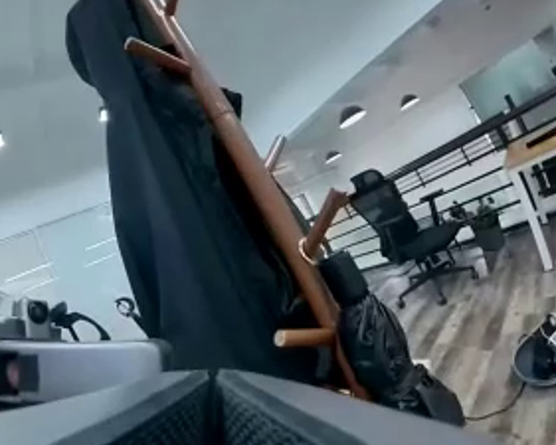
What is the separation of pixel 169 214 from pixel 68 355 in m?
0.22

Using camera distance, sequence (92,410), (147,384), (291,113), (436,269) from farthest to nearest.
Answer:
(291,113) → (436,269) → (147,384) → (92,410)

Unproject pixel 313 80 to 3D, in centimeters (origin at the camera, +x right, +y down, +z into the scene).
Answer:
(48.3, -177.9, 360.8)

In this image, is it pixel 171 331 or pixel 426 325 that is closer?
pixel 171 331

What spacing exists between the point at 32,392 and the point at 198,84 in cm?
37.1

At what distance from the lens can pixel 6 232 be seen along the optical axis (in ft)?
8.40

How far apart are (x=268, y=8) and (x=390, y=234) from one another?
2.82 meters

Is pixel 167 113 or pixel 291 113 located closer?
pixel 167 113

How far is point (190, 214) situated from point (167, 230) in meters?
0.04

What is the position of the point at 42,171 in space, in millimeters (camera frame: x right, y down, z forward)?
(-2970, -694, 3069)

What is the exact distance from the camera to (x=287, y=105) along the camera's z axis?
4026 mm

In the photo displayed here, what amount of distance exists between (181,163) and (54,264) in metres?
3.44

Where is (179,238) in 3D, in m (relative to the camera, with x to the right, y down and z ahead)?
(-0.108, 0.017, 0.315)

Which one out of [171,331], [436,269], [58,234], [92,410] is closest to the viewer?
[92,410]

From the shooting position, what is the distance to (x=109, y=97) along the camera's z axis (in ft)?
1.25

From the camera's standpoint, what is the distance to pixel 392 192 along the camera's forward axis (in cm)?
270.6

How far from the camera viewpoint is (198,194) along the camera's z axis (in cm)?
34.7

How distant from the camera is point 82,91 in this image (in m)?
2.90

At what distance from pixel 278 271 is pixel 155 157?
20.9 centimetres

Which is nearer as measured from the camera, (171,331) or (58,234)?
(171,331)

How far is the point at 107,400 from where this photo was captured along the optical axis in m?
0.07

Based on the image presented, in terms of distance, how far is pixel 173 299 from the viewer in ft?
0.97

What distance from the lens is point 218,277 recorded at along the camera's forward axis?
0.33 metres
